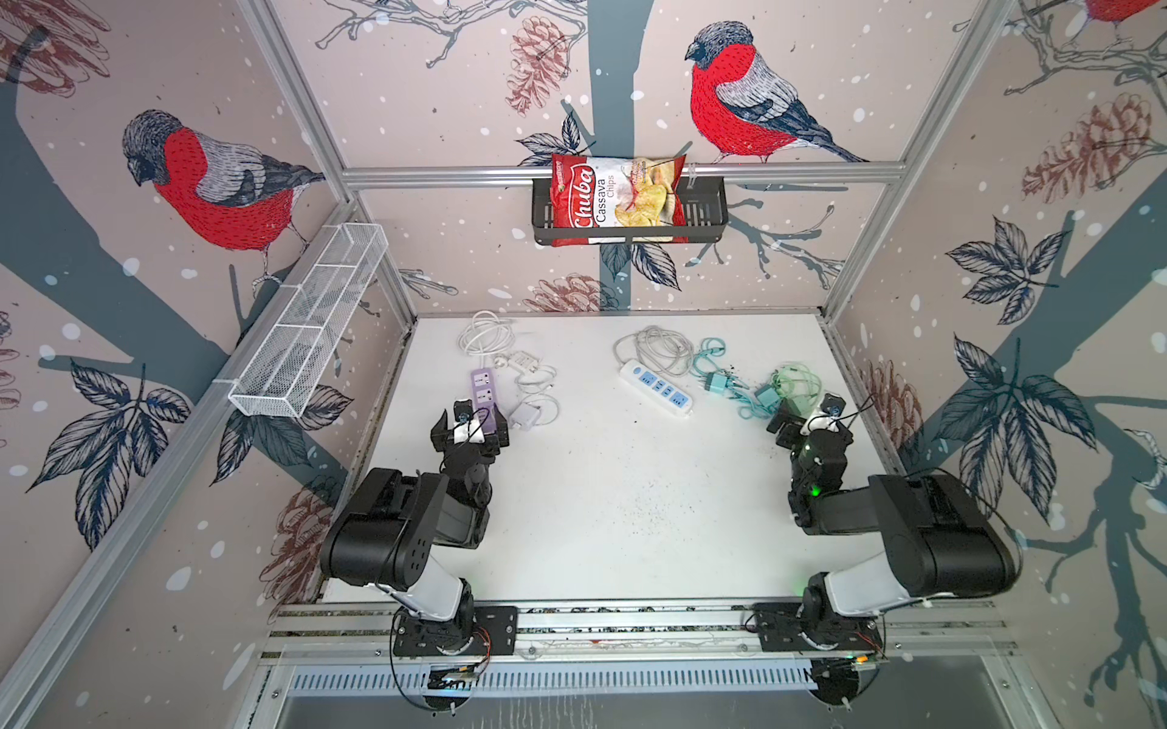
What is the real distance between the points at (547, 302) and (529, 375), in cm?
26.9
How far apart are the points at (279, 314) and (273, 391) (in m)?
0.14
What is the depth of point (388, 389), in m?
1.15
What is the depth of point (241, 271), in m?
0.71
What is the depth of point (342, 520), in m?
0.47
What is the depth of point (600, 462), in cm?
95.6
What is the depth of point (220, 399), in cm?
62.5
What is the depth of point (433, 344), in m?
1.19
